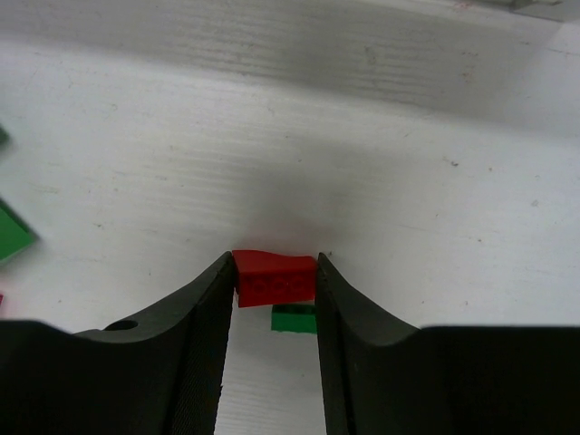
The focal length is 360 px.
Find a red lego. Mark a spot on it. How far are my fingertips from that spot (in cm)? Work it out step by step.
Where the fingertips would meet: pixel (275, 262), depth ~ 14.9 cm
Red lego: pixel (270, 278), depth ~ 13.6 cm
Ahead = object depth - fingertip depth = 13.6 - 14.9 = -1.3 cm
Right of the fingertips ~ -0.1 cm
Down from the fingertips ~ 0.5 cm
Straight-line distance = sqrt(ahead**2 + right**2 + down**2) = sqrt((-1.3)**2 + (-0.1)**2 + 0.5**2) = 1.4 cm
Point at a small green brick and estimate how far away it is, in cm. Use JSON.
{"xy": [16, 237], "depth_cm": 14.2}
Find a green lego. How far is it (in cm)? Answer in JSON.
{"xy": [291, 317], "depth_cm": 15.5}
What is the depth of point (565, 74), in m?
0.122
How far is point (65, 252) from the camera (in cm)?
15.4
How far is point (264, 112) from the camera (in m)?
0.130
